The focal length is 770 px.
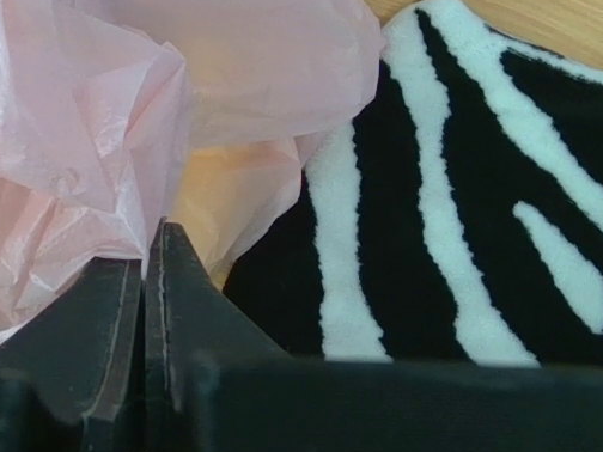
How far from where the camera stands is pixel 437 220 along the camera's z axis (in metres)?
0.365

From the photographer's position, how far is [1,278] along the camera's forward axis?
0.139 meters

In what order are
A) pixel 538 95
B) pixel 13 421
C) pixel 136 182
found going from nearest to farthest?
1. pixel 13 421
2. pixel 136 182
3. pixel 538 95

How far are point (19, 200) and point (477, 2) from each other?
0.310m

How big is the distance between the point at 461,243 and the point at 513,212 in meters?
0.027

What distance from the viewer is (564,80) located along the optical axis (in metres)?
0.355

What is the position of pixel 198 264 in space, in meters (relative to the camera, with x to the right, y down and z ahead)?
(-0.016, 0.006, 0.117)

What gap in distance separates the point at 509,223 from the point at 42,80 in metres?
0.276

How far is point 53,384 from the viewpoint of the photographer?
0.236ft

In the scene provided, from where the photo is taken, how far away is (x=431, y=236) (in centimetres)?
36.5

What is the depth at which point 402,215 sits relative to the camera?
0.365 meters

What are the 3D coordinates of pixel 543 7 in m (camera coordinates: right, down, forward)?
(0.115, -0.106, 0.393)

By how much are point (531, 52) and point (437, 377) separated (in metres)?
0.339

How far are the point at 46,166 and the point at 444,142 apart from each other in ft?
0.865

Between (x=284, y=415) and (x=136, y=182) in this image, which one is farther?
(x=136, y=182)

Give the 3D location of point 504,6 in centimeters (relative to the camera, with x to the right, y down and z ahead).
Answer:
(9.7, -10.8, 39.3)

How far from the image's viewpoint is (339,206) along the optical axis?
0.365 meters

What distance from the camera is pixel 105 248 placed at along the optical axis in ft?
0.412

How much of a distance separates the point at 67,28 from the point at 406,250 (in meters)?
0.254

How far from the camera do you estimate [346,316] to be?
0.356 m

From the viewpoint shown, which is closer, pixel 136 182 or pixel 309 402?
pixel 309 402

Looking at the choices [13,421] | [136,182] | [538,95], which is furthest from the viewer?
[538,95]
